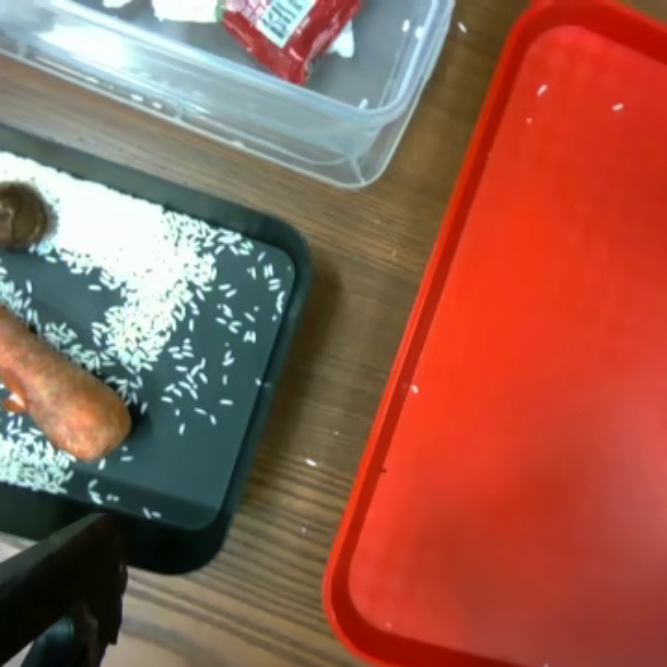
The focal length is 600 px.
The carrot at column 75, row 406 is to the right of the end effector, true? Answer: No.
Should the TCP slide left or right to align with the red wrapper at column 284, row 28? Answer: Left.
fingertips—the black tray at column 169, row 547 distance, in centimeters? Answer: I'd put it at 28 centimeters.
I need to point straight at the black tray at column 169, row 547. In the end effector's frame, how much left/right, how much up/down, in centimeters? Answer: To center the black tray at column 169, row 547 on the tool axis, the gripper moves 14 centimeters to the left and 18 centimeters down.
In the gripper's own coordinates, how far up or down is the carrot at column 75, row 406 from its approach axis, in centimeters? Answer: The TCP, moving up or down in gripper coordinates to center on the carrot at column 75, row 406, needs to go 9 centimeters down.
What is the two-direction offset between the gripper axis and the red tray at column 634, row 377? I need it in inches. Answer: The alignment correction needed for the red tray at column 634, row 377 in the gripper's frame is 5 inches to the right and 5 inches down.
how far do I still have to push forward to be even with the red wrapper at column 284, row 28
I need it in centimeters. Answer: 27 centimeters more.
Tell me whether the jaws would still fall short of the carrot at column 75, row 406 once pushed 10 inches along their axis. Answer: No.
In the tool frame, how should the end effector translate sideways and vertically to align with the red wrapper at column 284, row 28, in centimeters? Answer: The gripper should go 7 centimeters to the left and 8 centimeters up.
